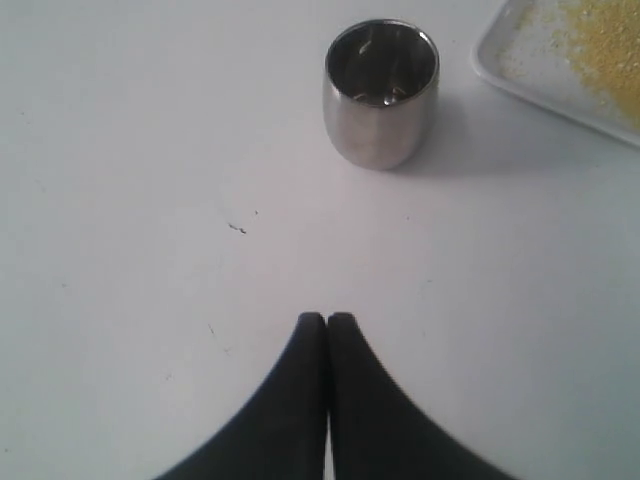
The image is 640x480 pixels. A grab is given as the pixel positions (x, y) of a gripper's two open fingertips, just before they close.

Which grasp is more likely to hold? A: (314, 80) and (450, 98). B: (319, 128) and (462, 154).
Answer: A

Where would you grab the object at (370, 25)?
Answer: [[310, 91], [450, 96]]

